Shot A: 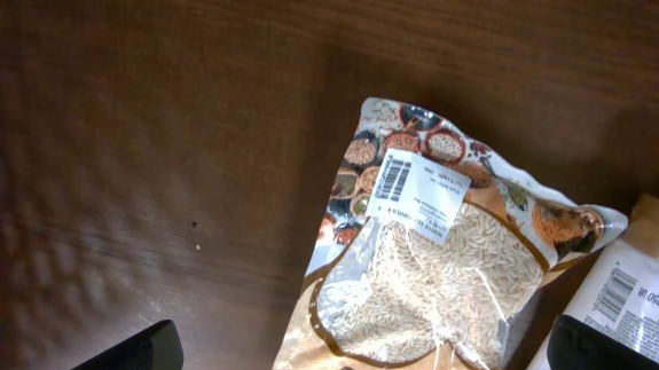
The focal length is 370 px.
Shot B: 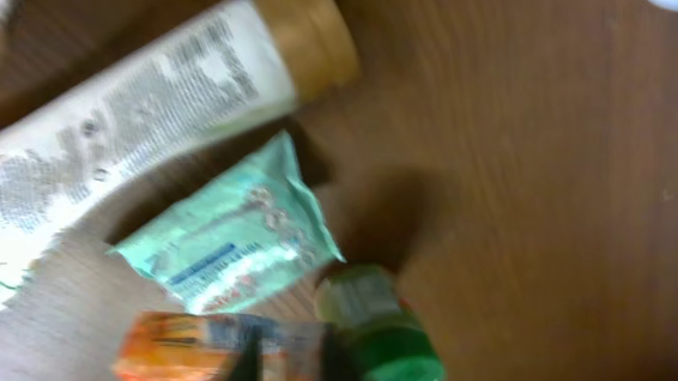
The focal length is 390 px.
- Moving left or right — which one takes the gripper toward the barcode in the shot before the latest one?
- Right.
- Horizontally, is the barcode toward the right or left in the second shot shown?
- Left.
